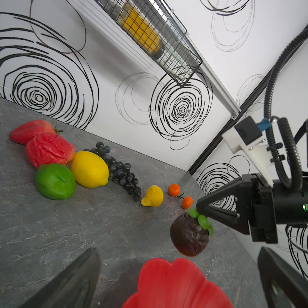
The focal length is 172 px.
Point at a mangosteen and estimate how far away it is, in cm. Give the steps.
Position in the image: (188, 237)
Edges: (175, 247), (199, 225)
Apparent size = √((199 - 175)² + (247 - 225)²) = 33 px
True size ≈ 5.0 cm
Depth = focal length · true size / apparent size = 172 · 5.0 / 33 = 26.1 cm
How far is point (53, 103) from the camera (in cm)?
51.9
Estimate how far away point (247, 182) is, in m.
0.232
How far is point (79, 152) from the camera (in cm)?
37.4
